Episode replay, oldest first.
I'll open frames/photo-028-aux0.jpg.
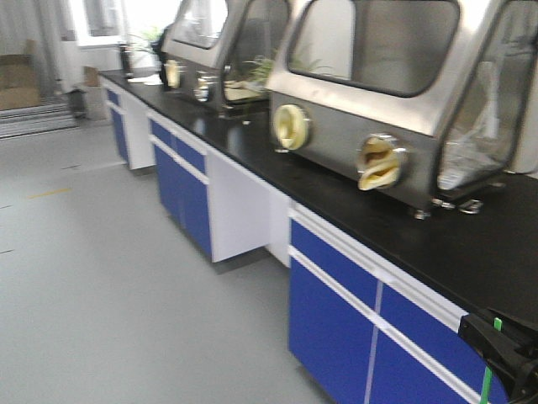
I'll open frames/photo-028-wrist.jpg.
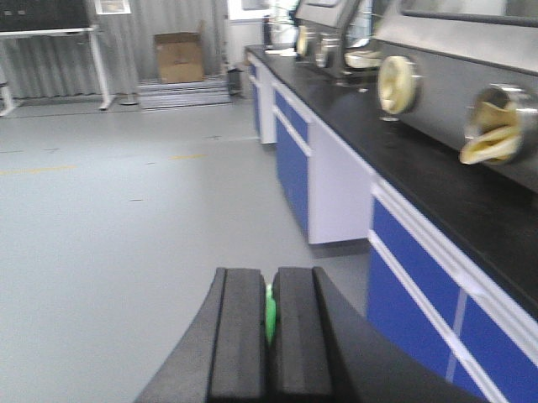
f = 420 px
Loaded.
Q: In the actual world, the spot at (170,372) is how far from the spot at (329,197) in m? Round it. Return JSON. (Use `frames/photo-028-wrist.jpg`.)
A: {"result_m": 1.7}
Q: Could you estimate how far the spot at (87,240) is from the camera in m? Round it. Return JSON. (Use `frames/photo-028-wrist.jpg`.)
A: {"result_m": 2.1}
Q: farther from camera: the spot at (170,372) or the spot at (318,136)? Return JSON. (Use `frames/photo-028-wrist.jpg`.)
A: {"result": "spot at (318,136)"}
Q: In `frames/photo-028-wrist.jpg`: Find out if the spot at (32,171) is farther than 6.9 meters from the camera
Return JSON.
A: {"result": false}
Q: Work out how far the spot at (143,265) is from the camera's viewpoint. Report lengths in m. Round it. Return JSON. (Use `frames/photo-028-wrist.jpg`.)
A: {"result_m": 1.9}
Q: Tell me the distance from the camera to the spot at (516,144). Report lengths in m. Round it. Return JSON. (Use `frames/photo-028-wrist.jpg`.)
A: {"result_m": 0.7}
